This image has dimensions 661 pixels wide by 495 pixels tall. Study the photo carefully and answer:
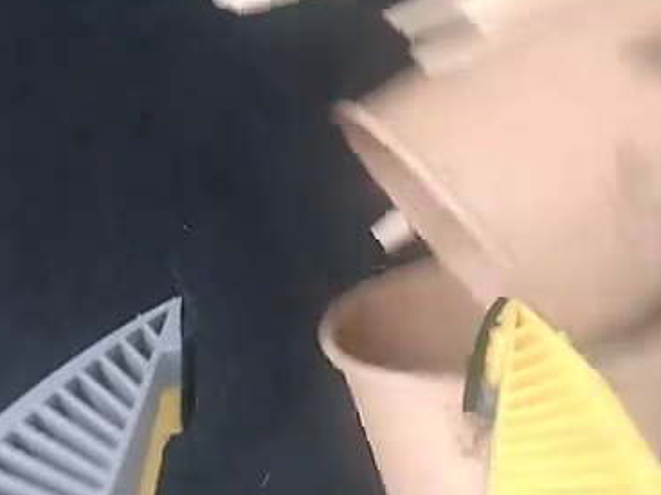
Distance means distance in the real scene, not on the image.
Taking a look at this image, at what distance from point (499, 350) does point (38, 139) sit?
13.4 cm

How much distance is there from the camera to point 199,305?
0.208 m

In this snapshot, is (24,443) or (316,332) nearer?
(24,443)

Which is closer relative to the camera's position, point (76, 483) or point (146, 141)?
point (76, 483)

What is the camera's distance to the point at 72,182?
0.667 feet

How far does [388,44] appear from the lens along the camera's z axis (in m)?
0.199

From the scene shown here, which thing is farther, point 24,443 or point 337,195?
point 337,195

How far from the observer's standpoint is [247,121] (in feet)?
0.660

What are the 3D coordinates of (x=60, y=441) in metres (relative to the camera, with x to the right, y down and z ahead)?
(-0.032, 0.023, 0.096)

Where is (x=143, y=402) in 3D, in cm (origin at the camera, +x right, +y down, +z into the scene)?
(-2.4, 2.0, 10.4)

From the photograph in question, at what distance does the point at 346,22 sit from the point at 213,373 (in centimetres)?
9.5

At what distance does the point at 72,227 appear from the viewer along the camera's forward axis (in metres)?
0.205

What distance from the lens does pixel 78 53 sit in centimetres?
20.0

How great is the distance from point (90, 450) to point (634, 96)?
0.102 metres

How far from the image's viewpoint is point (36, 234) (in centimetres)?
20.5

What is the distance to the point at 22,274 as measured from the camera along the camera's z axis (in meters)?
0.207

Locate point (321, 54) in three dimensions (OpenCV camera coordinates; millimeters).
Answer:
(-2, -48, 200)

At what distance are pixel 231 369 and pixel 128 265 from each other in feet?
0.123

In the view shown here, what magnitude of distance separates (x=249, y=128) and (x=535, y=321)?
0.097 metres

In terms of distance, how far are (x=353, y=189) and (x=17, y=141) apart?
0.282 feet

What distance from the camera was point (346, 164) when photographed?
0.203m
